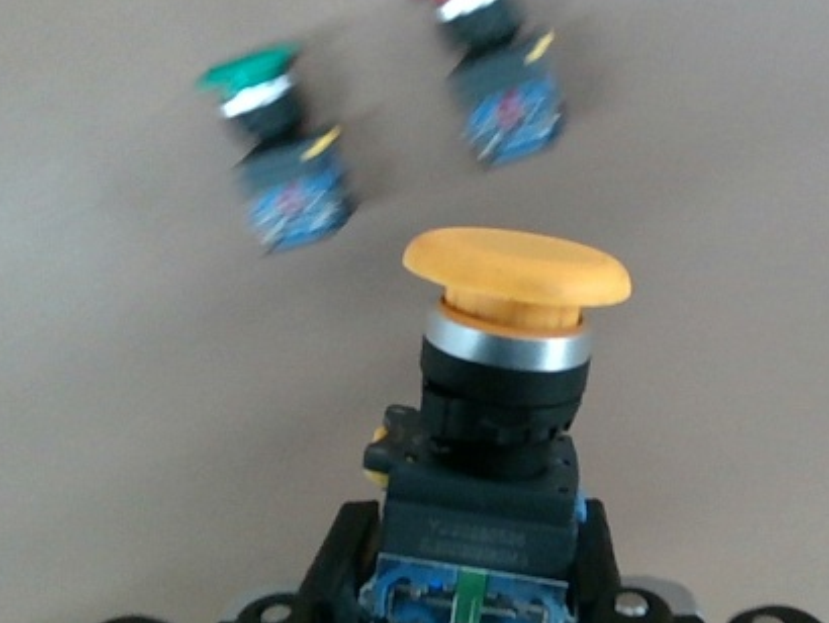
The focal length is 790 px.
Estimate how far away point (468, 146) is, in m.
0.343
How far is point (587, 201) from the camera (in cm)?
34.8
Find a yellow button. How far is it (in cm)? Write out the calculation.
Pixel: (520, 282)
Edges: (405, 258), (619, 301)
Apparent span = √((619 - 405)² + (301 - 258)²) = 218 px
True span ≈ 3.7 cm
Distance from the camera = focal length × true span / apparent span = 790 × 3.7 / 218 = 13.4 cm
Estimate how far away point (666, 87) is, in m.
0.329
